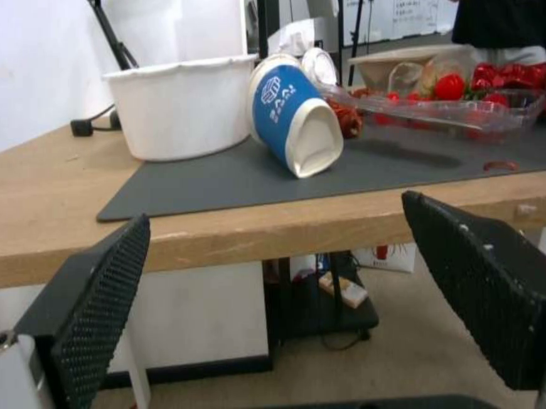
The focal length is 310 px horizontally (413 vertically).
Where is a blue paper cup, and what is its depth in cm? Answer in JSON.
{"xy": [291, 119], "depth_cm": 28.5}
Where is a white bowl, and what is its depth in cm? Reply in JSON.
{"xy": [180, 110], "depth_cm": 36.0}
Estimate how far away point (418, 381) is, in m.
0.974
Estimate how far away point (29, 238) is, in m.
0.250
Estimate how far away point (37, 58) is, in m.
0.792
